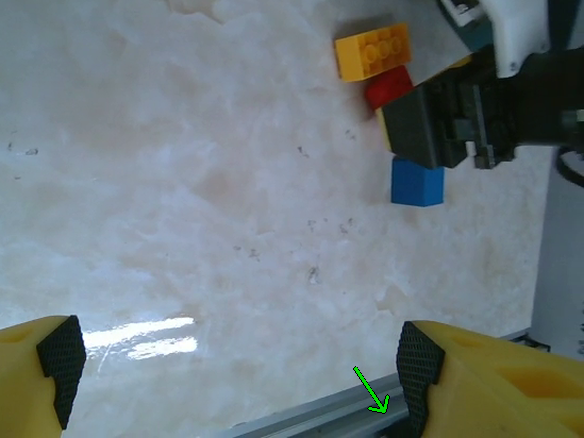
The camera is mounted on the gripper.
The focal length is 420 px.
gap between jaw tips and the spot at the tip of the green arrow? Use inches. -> 15.2 inches.
